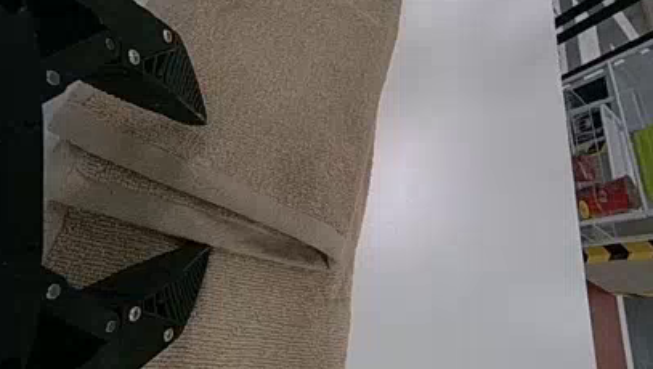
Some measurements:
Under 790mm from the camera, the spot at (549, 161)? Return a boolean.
True
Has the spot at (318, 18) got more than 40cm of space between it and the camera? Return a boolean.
False
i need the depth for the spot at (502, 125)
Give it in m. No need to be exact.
About 0.42m
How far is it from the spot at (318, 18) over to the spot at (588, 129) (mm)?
About 2472mm
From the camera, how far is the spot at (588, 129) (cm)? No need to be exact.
About 211cm
